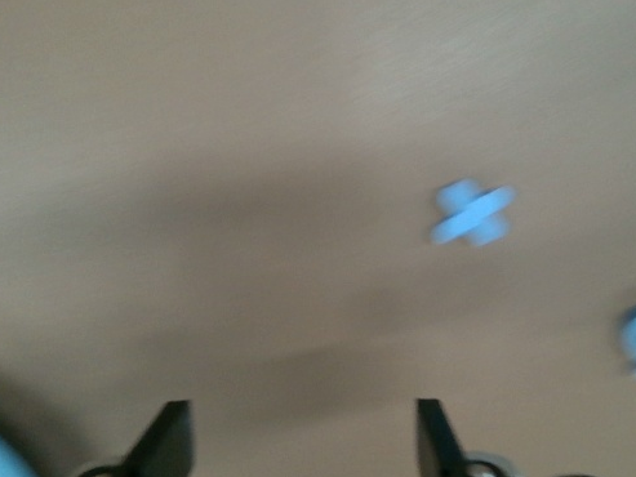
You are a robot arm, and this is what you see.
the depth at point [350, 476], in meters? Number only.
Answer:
0.244
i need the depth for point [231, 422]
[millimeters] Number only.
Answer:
241
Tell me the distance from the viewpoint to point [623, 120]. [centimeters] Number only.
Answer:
20.0
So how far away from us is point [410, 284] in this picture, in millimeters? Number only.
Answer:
220
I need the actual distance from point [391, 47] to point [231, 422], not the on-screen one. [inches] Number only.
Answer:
7.3
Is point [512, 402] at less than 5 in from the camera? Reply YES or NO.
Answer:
NO
